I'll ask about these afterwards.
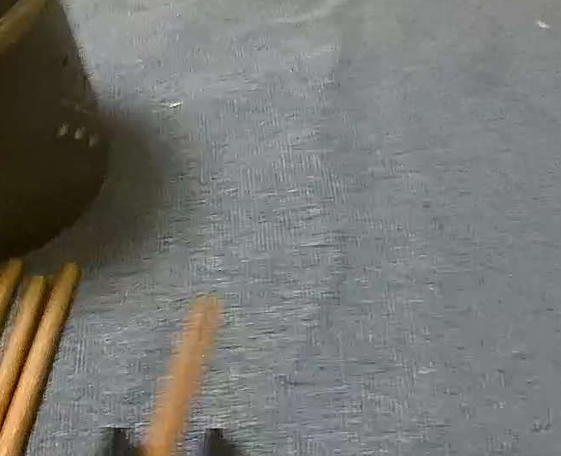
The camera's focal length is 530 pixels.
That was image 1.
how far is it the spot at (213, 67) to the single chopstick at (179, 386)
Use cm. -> around 12.1 centimeters
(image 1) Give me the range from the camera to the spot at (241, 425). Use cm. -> around 12.6 centimeters
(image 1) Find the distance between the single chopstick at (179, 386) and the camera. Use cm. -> around 13.1 centimeters
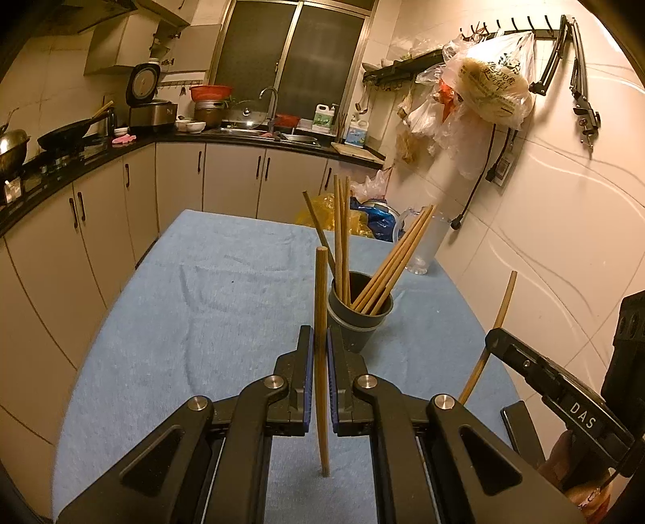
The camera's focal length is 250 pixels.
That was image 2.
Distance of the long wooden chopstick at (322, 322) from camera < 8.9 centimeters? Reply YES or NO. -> NO
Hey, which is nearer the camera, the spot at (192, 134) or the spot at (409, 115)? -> the spot at (409, 115)
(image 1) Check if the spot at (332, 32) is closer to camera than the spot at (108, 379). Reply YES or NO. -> NO
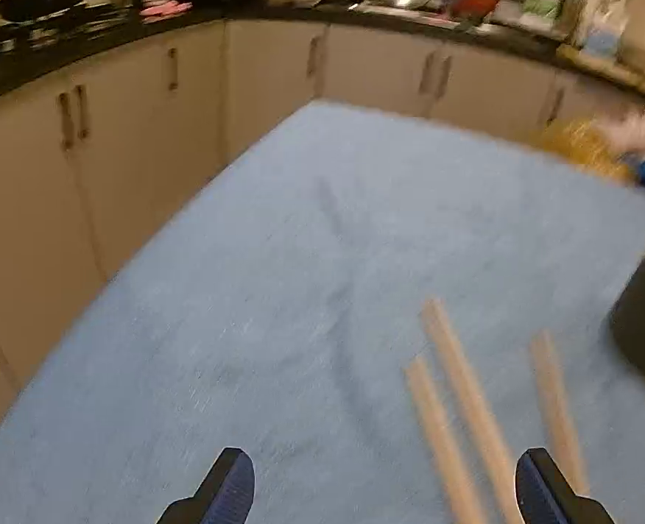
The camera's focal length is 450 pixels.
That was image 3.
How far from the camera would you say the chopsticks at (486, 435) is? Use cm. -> around 19.3 centimeters
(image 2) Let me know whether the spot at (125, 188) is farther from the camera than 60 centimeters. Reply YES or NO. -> YES
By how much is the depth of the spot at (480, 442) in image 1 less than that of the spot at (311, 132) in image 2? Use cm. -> 161.8 centimeters
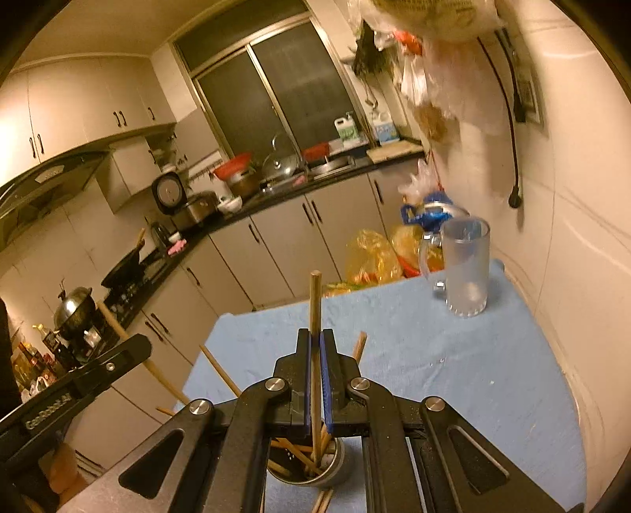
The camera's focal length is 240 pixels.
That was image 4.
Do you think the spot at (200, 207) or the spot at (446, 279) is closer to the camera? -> the spot at (446, 279)
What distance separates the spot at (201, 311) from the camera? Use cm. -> around 133.1 centimeters
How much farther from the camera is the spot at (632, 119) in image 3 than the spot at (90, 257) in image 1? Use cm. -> 86.6 centimeters
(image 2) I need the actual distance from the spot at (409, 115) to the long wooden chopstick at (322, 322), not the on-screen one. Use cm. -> around 108.2 centimeters
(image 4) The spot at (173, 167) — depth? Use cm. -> around 162.3 centimeters
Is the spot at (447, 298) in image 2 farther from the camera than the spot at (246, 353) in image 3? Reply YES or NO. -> YES
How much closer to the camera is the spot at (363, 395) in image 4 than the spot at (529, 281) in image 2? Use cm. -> 38.9 centimeters
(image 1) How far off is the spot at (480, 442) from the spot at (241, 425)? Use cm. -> around 6.5 centimeters
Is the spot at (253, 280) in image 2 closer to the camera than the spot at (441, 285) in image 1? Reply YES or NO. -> NO
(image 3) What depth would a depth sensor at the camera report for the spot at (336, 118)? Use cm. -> around 53.7 centimeters
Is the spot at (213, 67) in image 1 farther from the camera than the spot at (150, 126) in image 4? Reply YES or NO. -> NO
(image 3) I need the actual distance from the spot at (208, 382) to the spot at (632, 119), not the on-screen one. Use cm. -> around 130.6 centimeters
